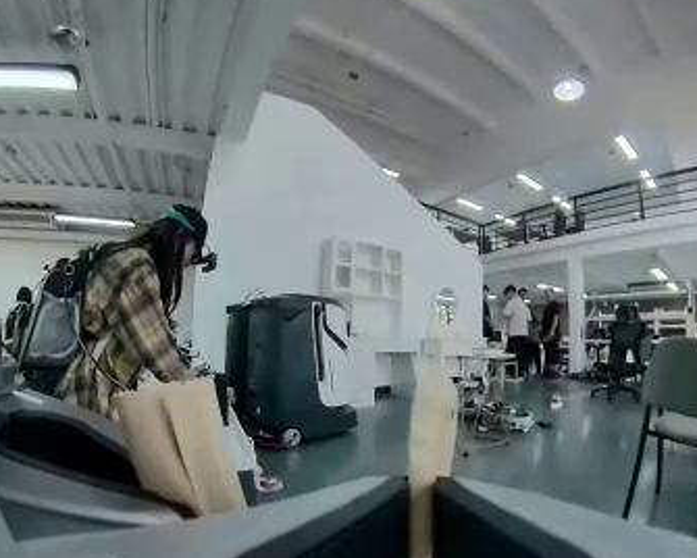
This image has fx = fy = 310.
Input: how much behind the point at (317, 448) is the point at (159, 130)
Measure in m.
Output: 0.77 metres
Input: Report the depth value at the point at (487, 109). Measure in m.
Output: 6.56 metres
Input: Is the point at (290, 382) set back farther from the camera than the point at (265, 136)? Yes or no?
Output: No
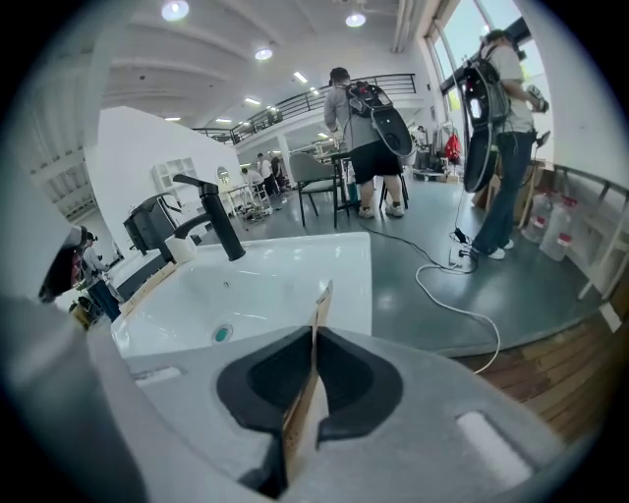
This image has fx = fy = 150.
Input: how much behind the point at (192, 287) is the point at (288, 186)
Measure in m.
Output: 5.79 metres
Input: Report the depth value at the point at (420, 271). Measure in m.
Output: 0.78 metres
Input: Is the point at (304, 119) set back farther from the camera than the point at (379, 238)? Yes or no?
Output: Yes
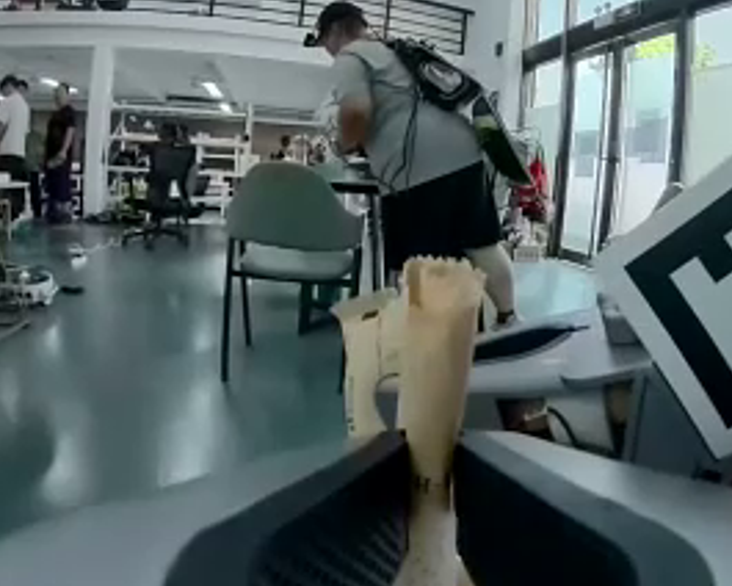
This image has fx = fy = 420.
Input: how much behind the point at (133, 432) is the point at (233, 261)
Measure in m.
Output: 0.31 metres
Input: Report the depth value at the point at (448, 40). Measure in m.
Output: 5.66 metres
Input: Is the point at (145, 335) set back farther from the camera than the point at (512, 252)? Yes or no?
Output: No
